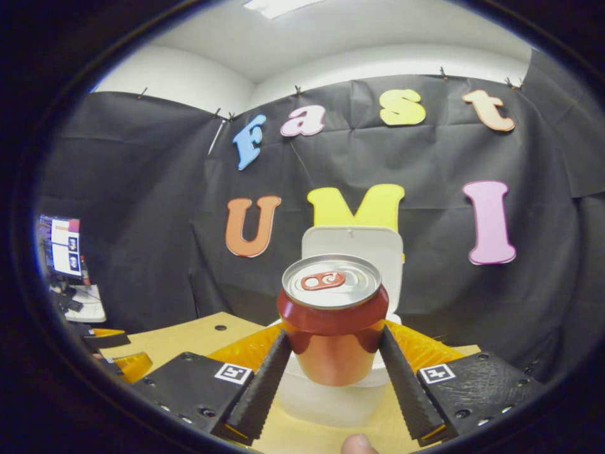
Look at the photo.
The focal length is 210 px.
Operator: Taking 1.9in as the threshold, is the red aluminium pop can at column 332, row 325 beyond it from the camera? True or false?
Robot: true
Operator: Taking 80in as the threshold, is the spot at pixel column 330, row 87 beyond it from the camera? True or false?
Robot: false
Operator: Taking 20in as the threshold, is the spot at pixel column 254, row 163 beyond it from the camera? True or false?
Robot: true
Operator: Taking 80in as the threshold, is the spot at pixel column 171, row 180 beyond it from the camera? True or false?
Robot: false
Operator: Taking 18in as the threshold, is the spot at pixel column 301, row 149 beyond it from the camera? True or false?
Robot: true
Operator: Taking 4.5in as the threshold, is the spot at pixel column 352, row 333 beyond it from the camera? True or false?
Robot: false
